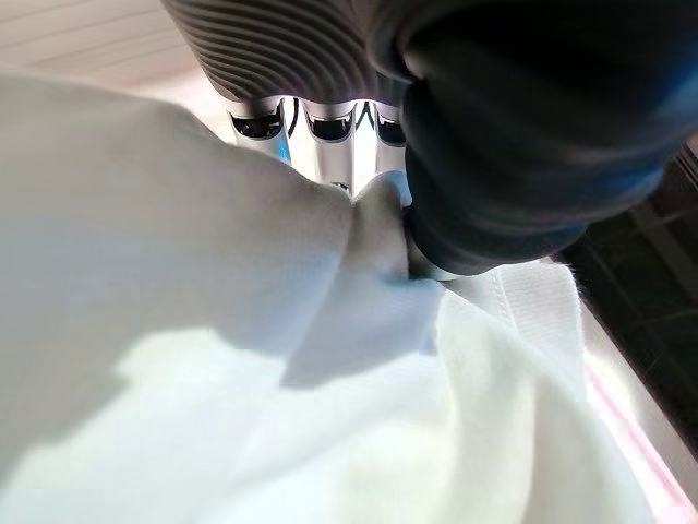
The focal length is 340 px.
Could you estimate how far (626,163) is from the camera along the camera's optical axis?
61mm

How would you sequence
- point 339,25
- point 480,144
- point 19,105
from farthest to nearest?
point 19,105 > point 339,25 > point 480,144

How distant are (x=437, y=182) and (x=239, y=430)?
0.10 meters

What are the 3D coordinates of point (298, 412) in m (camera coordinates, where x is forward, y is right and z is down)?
(0.116, -0.021, 0.043)

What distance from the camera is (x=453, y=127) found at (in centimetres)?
6.6

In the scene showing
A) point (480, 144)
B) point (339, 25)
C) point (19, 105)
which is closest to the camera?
point (480, 144)

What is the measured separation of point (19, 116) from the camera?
140mm

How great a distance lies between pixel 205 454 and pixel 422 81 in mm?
121

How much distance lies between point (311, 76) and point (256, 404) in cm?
11.3

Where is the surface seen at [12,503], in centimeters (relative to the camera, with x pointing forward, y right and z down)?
(11.0, -11.4, 7.1)

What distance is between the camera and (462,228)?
0.09 metres

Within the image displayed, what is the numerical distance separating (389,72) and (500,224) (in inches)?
1.63

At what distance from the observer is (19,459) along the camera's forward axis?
10.5 cm

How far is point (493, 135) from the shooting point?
0.205 feet

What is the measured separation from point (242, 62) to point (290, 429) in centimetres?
13.3

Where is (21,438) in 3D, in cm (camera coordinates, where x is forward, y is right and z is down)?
(11.2, -11.2, 5.1)

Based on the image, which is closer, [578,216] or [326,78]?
[578,216]

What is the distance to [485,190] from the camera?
7.3 cm

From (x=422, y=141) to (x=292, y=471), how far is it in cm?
10.4

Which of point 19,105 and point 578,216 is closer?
point 578,216

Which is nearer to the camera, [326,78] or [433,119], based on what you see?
[433,119]

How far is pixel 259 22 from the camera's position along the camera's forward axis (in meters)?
0.10

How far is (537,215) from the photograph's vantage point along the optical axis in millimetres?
74
